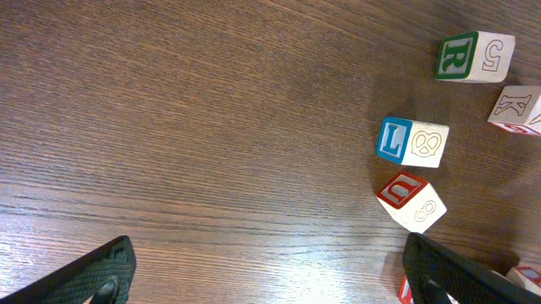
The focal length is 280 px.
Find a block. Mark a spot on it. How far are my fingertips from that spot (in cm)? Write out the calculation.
Where the fingertips would meet: at (268, 249), depth ≈ 9.5 cm
Block: at (476, 51), depth ≈ 17.5 cm
Ahead = object depth − fingertip depth = 17.5 − 9.5 = 8.0 cm
Right of the fingertips ≈ 13.3 cm
Down from the fingertips ≈ -9.9 cm
Total distance = √(ahead² + right² + down²) = √(8.0² + 13.3² + (-9.9)²) = 18.4 cm
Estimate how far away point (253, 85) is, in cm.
18.1
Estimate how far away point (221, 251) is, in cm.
20.3
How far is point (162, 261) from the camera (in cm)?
19.5
